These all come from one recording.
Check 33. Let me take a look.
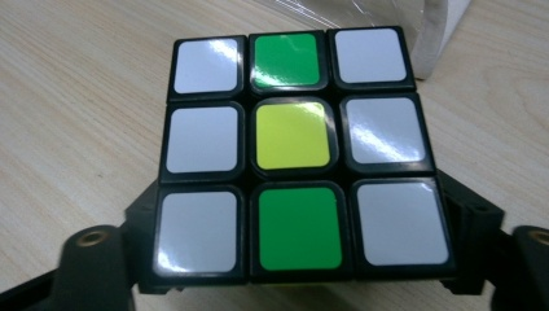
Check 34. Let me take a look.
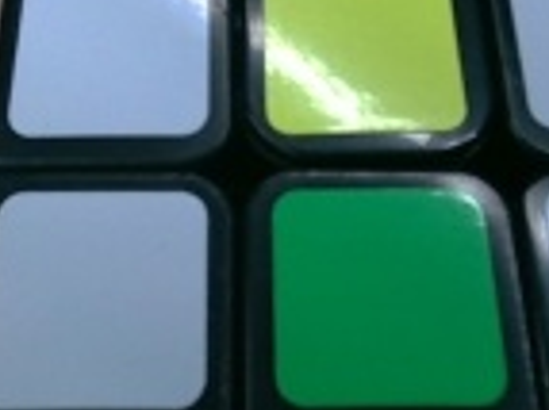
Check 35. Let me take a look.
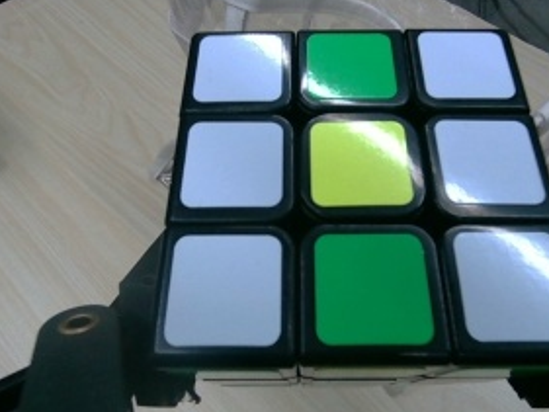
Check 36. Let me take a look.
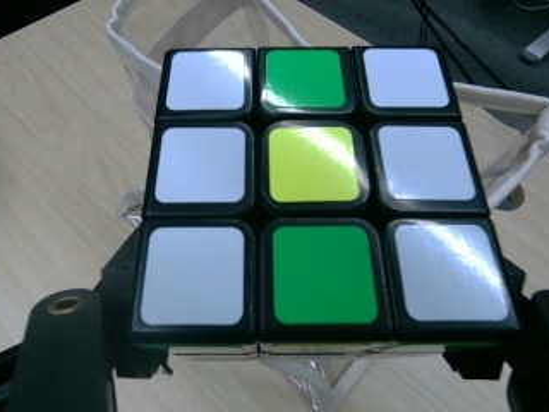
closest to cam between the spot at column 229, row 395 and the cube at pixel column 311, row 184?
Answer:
The cube at pixel column 311, row 184
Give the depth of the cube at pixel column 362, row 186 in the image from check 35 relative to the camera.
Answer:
7.5 centimetres
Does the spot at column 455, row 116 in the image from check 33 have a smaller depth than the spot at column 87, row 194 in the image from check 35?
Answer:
Yep
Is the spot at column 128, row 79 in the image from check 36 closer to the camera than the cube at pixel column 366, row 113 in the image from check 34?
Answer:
Nope
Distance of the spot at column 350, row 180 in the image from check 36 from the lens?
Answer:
7.7 centimetres
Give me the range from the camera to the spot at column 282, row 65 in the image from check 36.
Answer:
8.9 centimetres
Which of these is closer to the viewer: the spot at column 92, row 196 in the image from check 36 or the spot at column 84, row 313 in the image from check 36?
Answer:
The spot at column 84, row 313 in the image from check 36
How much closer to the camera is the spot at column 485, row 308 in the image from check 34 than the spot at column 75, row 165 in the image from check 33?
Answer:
5.2 centimetres
